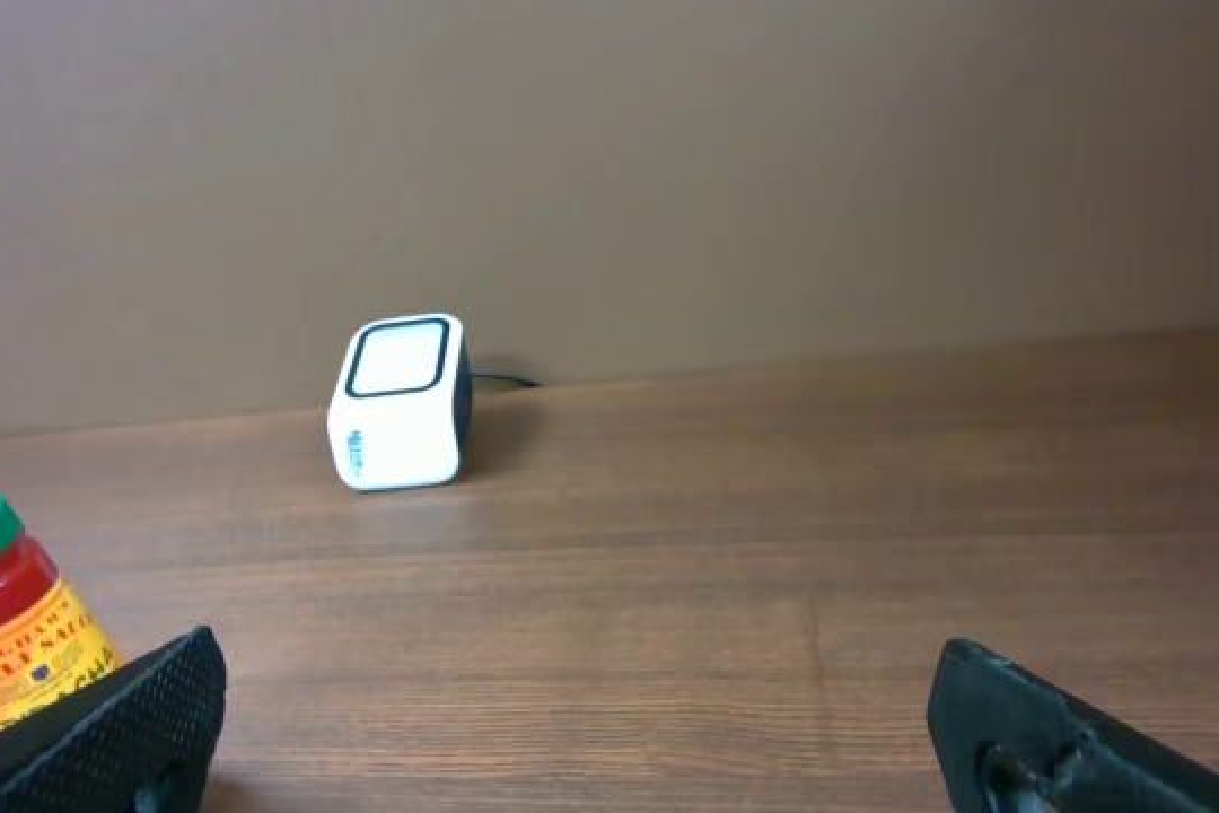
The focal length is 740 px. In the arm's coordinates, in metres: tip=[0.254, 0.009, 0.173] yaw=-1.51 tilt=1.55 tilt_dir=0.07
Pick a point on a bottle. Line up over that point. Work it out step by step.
Bottle: pixel (1, 635)
Going straight down, the gripper lands: below the picture
Error right in the picture ≈ -0.196 m
Error up in the picture ≈ 0.105 m
Picture right, in the arm's axes = (cos(yaw), sin(yaw)) = (cos(-1.51), sin(-1.51)) = (0.061, -0.998)
Picture up, in the arm's axes = (-sin(yaw), cos(yaw)) = (0.998, 0.061)
Move = error right × picture right + error up × picture up = -0.196 × (0.061, -0.998) + 0.105 × (0.998, 0.061) = (0.093, 0.202) m
Target = tip + move = (0.254, 0.009) + (0.093, 0.202) = (0.347, 0.211) m
Length of the move = √(0.093² + 0.202²) = 0.222 m
Lined up before the move (within 0.02 m)? 0.222 ≥ 0.02, so no
